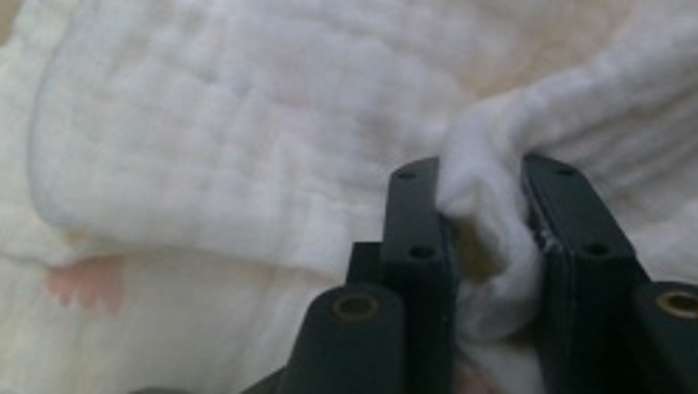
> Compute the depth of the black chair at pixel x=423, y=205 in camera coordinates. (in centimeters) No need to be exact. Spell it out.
not in frame
